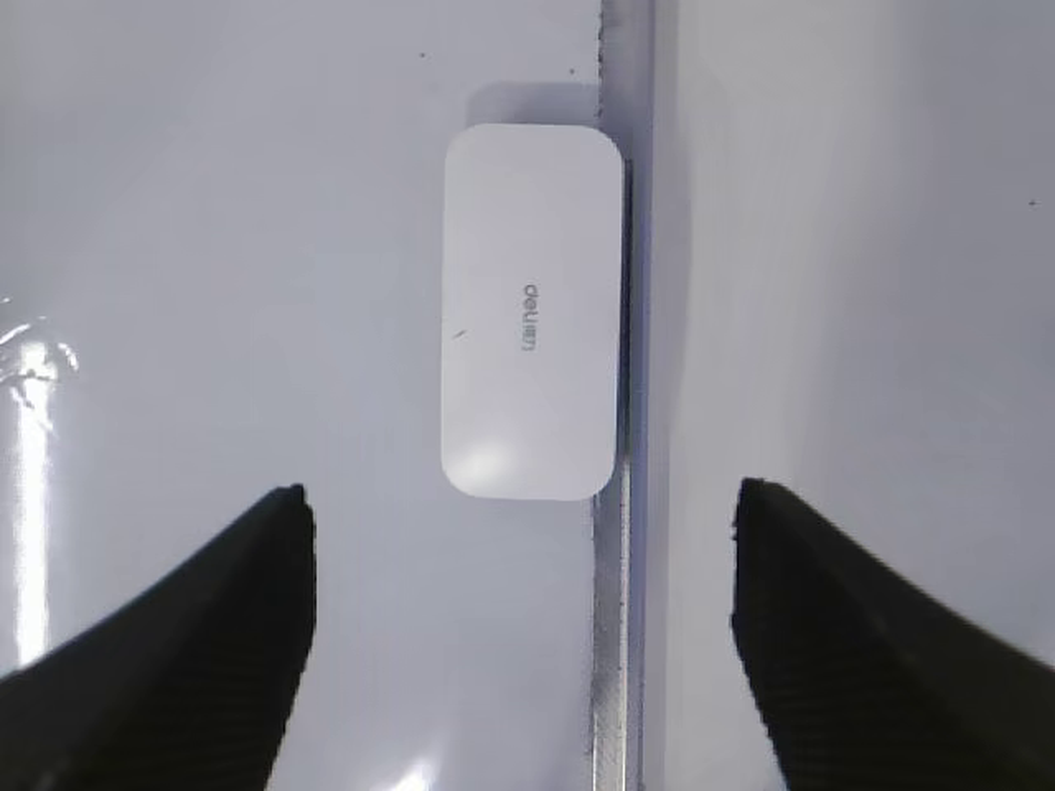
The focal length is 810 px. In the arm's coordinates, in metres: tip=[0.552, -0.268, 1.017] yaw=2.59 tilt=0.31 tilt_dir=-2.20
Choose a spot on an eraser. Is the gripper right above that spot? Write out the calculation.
Eraser: pixel (531, 312)
Going straight down, the gripper lands at: (503, 384)
Offset right in the picture ~ 0.010 m
Offset up in the picture ~ 0.025 m
Picture right, in the arm's axes = (cos(yaw), sin(yaw)) = (cos(2.59), sin(2.59)) = (-0.852, 0.524)
Picture up, in the arm's axes = (-sin(yaw), cos(yaw)) = (-0.524, -0.852)
Move = offset right * picture right + offset up * picture up = 0.010 * (-0.852, 0.524) + 0.025 * (-0.524, -0.852) = (-0.022, -0.016) m
Goal = tip + move = (0.552, -0.268) + (-0.022, -0.016) = (0.530, -0.284) m
Distance to move = sqrt((-0.022)**2 + (-0.016)**2) = 0.027 m
Lined up (within 0.02 m)? 0.027 >= 0.02, so no
